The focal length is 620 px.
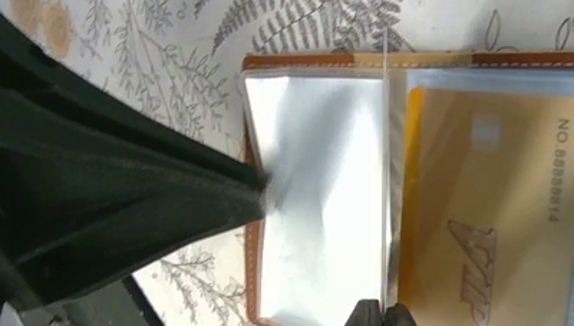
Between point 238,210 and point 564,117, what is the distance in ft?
0.383

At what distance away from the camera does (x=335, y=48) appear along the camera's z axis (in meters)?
0.213

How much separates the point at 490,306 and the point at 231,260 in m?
0.132

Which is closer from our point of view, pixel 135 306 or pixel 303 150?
pixel 303 150

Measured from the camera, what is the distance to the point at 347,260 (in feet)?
0.673

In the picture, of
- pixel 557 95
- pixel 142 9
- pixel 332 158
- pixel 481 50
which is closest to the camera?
pixel 557 95

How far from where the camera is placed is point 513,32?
0.165 metres

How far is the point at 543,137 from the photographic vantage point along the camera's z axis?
145 millimetres

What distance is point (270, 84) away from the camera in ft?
0.728

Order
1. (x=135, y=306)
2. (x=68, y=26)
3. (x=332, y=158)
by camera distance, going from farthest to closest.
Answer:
(x=68, y=26) → (x=135, y=306) → (x=332, y=158)

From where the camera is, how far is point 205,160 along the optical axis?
0.224 meters

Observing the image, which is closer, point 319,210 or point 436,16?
point 436,16

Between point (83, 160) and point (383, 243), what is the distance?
0.090 metres

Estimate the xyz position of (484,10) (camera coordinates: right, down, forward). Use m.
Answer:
(0.055, -0.042, 0.171)

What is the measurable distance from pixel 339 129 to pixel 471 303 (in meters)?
0.070

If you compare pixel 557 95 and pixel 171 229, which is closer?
pixel 557 95

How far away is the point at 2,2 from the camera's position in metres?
0.404

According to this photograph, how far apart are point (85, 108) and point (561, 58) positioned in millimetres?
143

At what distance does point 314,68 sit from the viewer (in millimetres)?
210

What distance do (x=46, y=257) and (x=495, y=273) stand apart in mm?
144

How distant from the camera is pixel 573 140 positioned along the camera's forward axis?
13.9 cm

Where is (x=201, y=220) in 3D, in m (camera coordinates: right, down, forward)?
(-0.028, 0.020, 0.218)

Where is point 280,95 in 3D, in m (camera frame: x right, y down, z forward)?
(-0.001, -0.022, 0.219)
